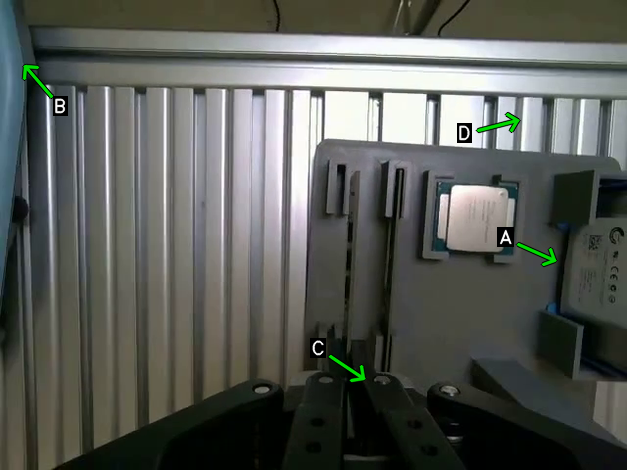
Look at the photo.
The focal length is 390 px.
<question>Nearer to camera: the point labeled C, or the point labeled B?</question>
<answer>Should be the point labeled C.</answer>
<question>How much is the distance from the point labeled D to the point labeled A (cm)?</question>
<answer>Roughly 9.9 cm in a straight line.</answer>
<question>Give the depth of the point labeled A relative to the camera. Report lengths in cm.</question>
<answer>Depth: 26.0 cm.</answer>
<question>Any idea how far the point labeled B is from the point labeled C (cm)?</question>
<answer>About 26.1 cm, straight-line.</answer>
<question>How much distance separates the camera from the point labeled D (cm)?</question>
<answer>Roughly 26.5 cm from the viewpoint.</answer>
